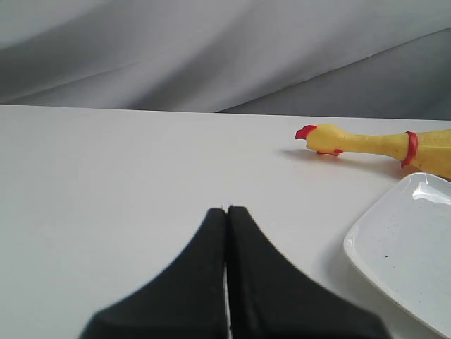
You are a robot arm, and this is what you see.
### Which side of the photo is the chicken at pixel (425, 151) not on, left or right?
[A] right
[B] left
B

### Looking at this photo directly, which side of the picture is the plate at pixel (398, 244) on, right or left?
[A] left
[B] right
B

